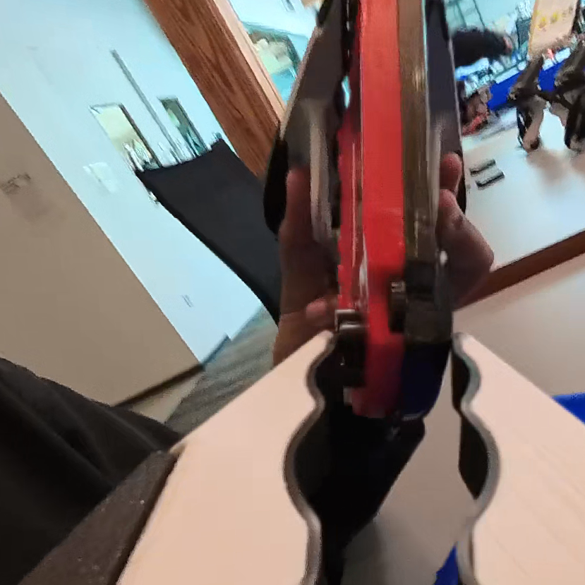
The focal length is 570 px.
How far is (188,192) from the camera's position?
1346 mm

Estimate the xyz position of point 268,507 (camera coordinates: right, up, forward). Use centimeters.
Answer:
(-0.3, -3.2, 8.2)

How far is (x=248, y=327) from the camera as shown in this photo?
202.84 inches

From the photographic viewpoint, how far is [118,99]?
5.194 metres

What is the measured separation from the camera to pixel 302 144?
24.3 cm

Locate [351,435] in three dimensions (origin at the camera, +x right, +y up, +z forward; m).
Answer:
(0.028, -0.067, 0.256)

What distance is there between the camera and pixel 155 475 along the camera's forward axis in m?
0.092

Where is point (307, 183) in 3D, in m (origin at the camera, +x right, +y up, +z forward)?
(0.009, 0.043, 0.251)

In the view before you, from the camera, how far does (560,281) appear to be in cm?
62.0

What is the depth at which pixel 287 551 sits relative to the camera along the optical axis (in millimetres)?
73

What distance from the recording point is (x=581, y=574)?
62 mm

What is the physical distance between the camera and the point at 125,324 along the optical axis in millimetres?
4403
